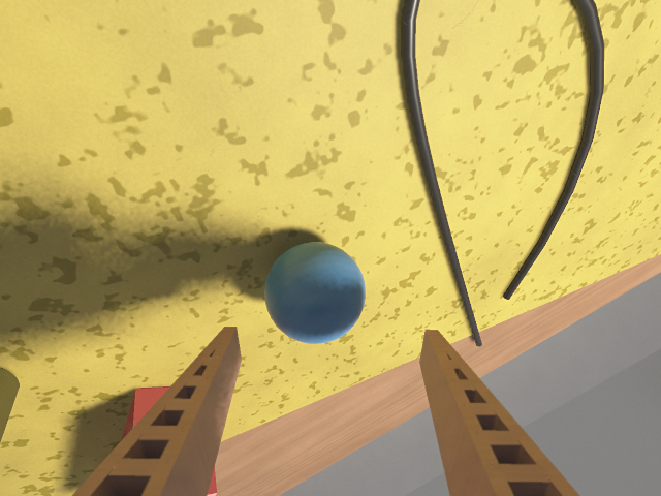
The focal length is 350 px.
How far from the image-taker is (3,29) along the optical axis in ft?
0.28

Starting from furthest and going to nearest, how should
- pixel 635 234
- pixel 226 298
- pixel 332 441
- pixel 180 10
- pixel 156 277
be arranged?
pixel 332 441 → pixel 635 234 → pixel 226 298 → pixel 156 277 → pixel 180 10

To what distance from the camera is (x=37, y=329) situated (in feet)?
0.46

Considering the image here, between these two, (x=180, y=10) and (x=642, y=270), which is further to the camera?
(x=642, y=270)

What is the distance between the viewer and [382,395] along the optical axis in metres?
0.29

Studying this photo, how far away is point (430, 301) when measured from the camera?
225 millimetres

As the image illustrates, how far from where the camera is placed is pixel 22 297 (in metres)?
0.13

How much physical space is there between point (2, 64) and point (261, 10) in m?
0.07

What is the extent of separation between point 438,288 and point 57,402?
0.691 feet

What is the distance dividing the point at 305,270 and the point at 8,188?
0.313 ft

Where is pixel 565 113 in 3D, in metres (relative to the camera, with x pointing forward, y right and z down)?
(0.165, 0.111, -0.063)

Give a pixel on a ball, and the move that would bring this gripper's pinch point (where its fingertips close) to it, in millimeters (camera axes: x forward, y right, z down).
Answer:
[315,292], offset (4, -6, -18)

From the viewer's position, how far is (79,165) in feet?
0.36

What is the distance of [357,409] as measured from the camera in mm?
292

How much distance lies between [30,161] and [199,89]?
0.05 metres

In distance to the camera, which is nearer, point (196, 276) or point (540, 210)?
point (196, 276)

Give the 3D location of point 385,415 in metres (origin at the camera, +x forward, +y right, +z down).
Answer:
(0.321, 0.050, 0.153)

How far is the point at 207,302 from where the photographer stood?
0.16 m
